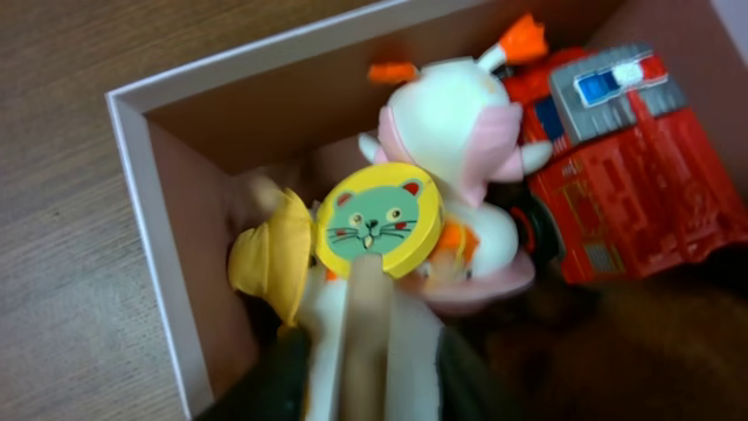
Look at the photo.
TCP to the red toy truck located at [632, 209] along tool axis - 1.5 in.
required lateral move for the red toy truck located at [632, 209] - Right.
